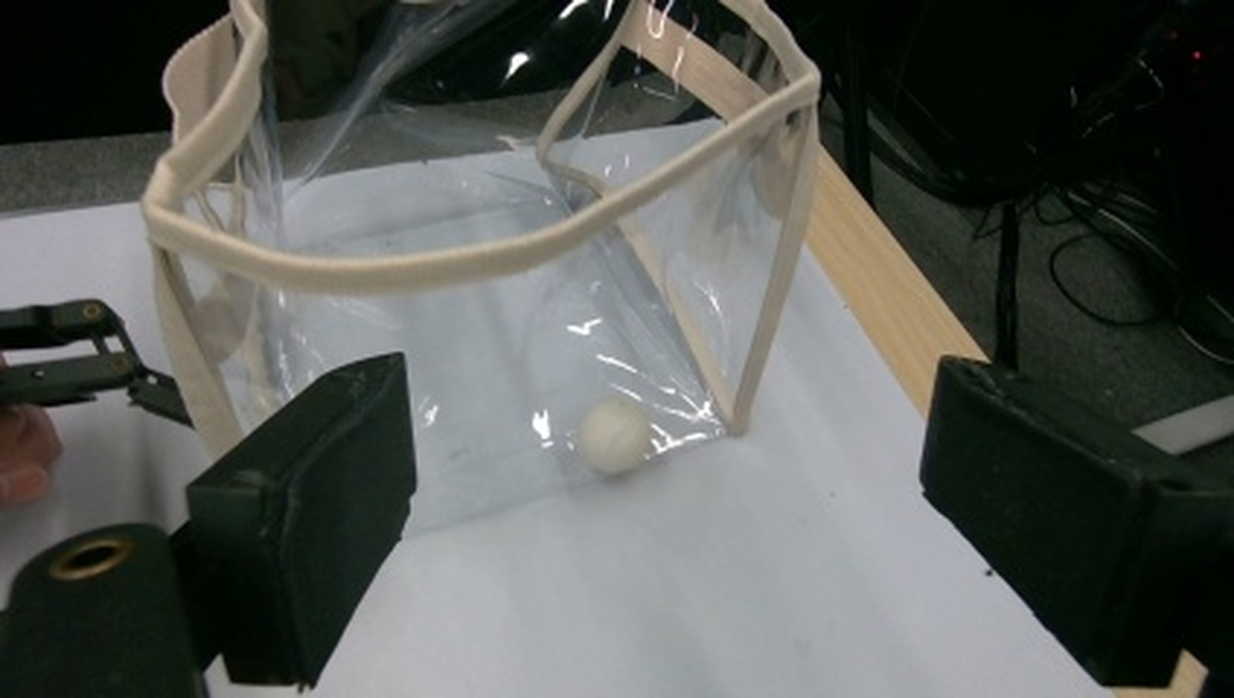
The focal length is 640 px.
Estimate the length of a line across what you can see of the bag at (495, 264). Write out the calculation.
Real span ≈ 22.7 cm
Endpoints: (155, 264), (795, 264)
Span in the image = 795 − 155 = 640 px
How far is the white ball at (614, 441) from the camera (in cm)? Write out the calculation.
Real span ≈ 4.4 cm
Endpoints: (614, 396), (614, 472)
Span in the image = 472 − 396 = 76 px
Distance from the camera = focal length × real span / span in the image = 640 × 4.4 / 76 = 37.1 cm
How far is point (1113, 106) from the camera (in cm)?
148.5
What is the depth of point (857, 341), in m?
0.421
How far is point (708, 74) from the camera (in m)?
0.345
